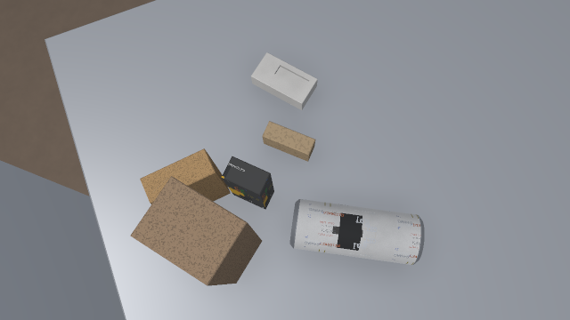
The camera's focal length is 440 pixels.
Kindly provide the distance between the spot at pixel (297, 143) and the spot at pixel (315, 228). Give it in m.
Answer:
~0.101 meters
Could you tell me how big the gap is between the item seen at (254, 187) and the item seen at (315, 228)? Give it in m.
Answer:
~0.029 meters
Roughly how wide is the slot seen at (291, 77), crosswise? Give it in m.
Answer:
~0.013 meters
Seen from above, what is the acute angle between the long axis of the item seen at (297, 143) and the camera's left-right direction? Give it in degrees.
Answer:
~23°
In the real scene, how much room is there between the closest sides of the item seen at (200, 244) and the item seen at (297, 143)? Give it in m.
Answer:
~0.098 meters
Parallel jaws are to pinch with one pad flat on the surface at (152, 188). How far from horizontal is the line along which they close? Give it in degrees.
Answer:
~90°
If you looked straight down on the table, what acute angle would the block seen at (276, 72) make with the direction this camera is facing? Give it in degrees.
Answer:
~56°
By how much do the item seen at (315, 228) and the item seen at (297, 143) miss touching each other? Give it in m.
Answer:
~0.050 meters
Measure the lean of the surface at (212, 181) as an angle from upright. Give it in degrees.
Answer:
~0°
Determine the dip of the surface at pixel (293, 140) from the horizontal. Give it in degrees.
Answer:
~0°
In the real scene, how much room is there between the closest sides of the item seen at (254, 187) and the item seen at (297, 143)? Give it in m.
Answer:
~0.047 meters
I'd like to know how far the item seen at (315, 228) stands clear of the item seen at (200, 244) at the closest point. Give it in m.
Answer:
~0.031 meters
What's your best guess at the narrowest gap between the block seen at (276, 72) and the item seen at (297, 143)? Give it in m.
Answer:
~0.037 meters
